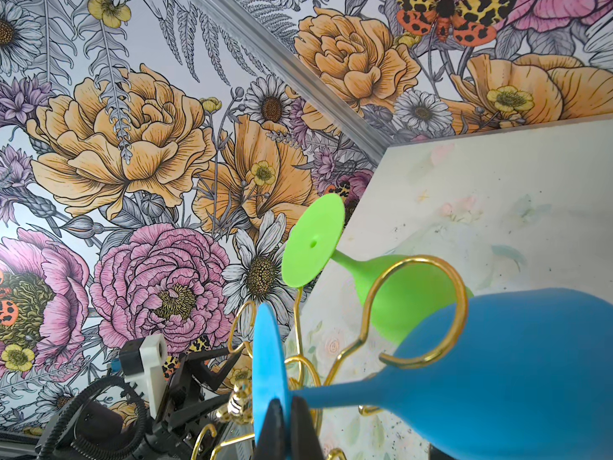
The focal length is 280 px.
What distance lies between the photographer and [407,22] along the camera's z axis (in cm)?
45.8

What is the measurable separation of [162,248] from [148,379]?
1.270 feet

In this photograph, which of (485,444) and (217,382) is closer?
(485,444)

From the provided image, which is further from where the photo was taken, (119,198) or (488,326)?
(119,198)

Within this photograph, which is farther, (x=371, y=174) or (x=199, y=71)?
(x=371, y=174)

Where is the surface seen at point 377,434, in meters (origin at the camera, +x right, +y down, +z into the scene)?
(0.110, 0.299, 0.428)

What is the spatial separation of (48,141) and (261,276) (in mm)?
529

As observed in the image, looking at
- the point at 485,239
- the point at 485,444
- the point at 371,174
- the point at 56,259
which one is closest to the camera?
the point at 485,444

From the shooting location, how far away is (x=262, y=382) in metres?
0.10

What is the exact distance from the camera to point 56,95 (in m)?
0.53

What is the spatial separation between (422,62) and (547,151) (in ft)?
0.75

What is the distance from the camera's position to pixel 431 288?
23.7 centimetres

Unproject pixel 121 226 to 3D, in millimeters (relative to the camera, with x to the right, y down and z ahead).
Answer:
(-418, -5, 607)

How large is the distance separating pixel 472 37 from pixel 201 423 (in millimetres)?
590

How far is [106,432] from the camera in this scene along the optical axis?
12.16 inches

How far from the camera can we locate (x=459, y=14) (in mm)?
407

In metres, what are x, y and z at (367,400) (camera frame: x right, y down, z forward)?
(0.027, 0.071, 0.122)

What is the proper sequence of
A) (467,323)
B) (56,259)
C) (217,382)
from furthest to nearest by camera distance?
(56,259) > (217,382) > (467,323)

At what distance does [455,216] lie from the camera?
50.9cm

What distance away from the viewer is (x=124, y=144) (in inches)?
23.18

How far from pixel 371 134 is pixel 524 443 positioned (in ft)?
2.47

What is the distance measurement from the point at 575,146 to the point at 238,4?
63.5 cm

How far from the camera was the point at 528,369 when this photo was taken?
0.376 ft
